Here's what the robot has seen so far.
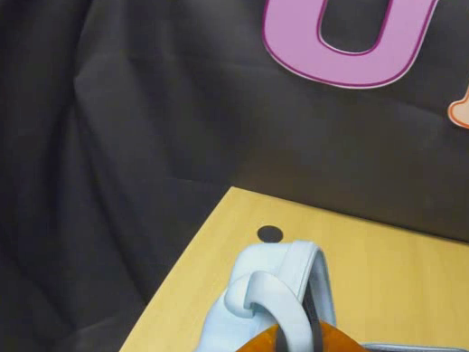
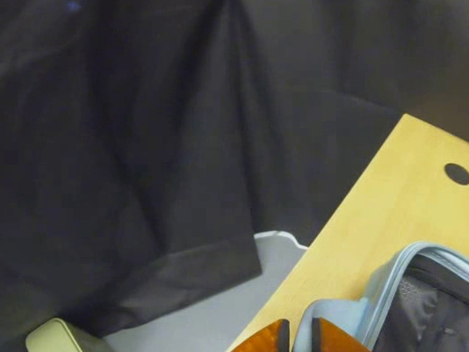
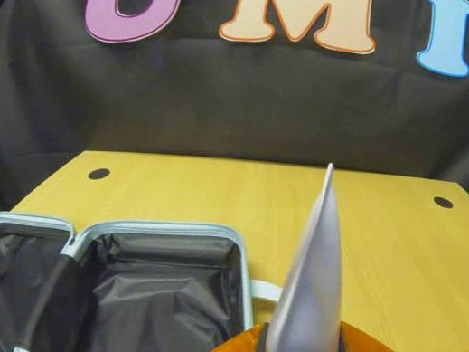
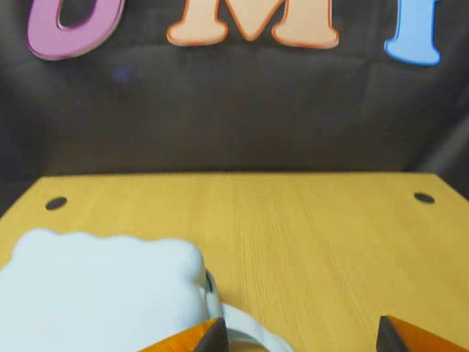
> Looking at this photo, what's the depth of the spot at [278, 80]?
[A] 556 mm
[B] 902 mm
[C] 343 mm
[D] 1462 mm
[A]
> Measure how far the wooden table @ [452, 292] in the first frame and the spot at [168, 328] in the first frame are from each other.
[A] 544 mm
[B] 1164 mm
[A]
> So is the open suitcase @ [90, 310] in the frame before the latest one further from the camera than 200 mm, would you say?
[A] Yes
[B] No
[A]
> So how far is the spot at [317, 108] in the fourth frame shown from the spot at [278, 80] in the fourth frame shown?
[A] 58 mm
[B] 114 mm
[B]
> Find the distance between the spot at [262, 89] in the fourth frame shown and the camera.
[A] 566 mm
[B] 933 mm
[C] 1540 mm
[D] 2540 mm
[A]
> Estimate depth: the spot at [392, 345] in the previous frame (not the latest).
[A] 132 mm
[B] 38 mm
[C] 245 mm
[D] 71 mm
[C]
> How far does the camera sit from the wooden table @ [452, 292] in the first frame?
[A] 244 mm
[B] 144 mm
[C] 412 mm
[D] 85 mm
[C]
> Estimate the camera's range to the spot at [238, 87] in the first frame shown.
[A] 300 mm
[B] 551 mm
[B]
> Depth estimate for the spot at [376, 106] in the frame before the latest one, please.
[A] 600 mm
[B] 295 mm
[A]
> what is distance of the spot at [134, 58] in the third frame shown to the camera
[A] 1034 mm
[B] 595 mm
[B]
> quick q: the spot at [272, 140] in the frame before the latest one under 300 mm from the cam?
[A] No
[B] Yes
[A]
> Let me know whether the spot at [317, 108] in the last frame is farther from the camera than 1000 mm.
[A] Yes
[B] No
[B]
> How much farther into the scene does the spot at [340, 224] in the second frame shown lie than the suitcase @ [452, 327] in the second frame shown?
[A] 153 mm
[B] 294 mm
[A]
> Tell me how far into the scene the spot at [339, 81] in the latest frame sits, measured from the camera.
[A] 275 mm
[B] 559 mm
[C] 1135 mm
[B]
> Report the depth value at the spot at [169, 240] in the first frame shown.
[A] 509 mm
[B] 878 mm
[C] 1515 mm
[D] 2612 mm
[B]
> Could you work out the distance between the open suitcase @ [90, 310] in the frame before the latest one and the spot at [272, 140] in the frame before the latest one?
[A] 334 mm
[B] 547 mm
[B]
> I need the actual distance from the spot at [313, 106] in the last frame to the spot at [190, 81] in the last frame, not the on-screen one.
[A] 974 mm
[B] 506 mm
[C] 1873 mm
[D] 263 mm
[D]
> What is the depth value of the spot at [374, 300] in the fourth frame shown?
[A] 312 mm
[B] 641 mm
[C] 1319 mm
[A]
